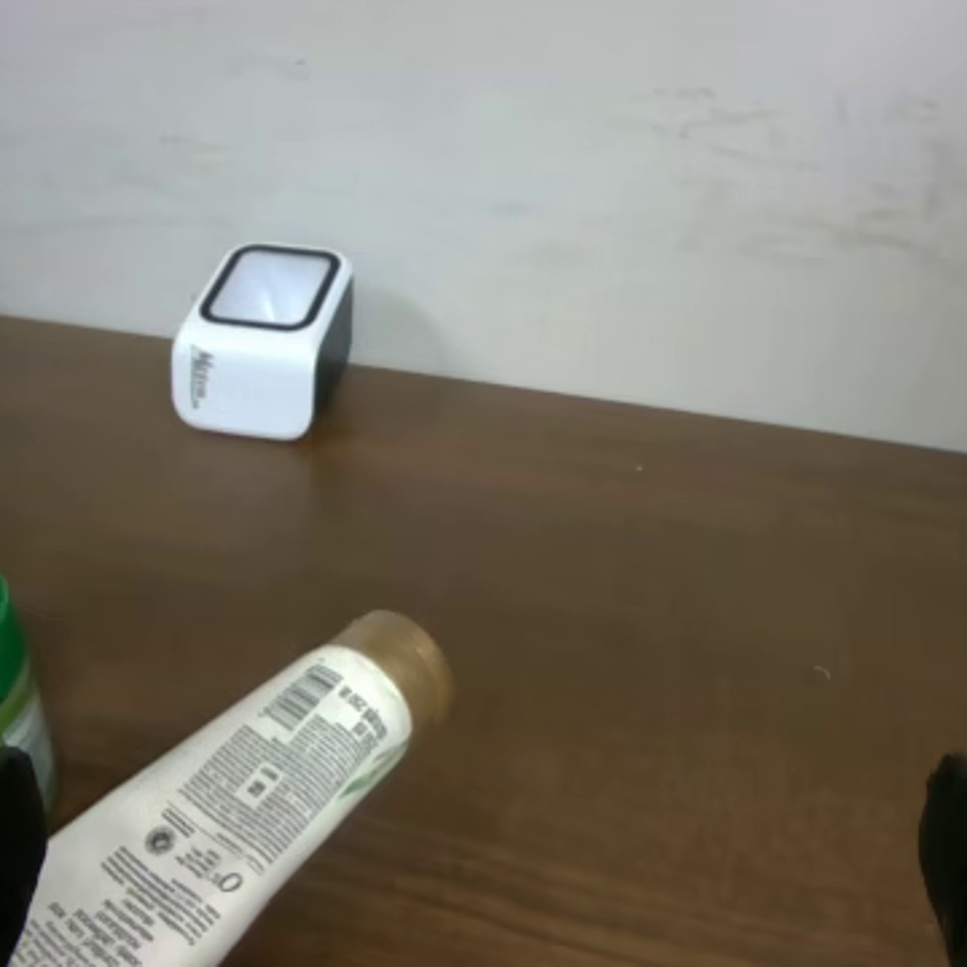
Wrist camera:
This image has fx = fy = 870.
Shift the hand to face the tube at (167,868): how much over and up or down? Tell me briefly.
Approximately 84 millimetres to the left and 124 millimetres down.
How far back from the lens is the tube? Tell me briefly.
Roughly 236 millimetres from the viewpoint.
